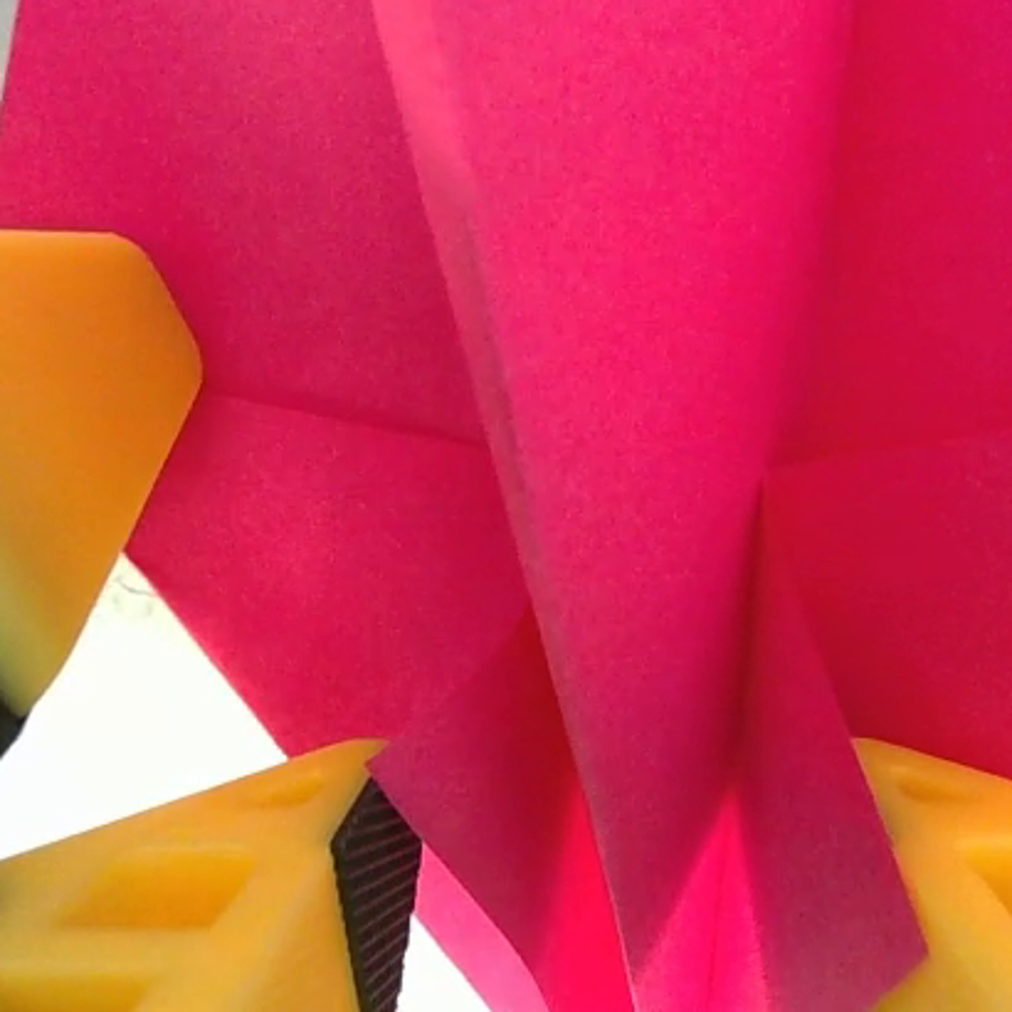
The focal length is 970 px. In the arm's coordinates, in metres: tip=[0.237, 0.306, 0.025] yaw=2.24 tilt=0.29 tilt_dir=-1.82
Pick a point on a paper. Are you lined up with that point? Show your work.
Paper: pixel (902, 196)
Where the gripper would land: (606, 788)
Error right in the picture ≈ 0.026 m
Error up in the picture ≈ 0.055 m
Picture right, in the arm's axes = (cos(yaw), sin(yaw)) = (cos(2.24), sin(2.24)) = (-0.620, 0.784)
Picture up, in the arm's axes = (-sin(yaw), cos(yaw)) = (-0.784, -0.620)
Move = error right × picture right + error up × picture up = 0.026 × (-0.620, 0.784) + 0.055 × (-0.784, -0.620) = (-0.059, -0.014) m
Goal = tip + move = (0.237, 0.306) + (-0.059, -0.014) = (0.178, 0.292) m
Length of the move = √((-0.059)² + (-0.014)²) = 0.061 m
Lined up (within 0.02 m)? 0.061 ≥ 0.02, so no
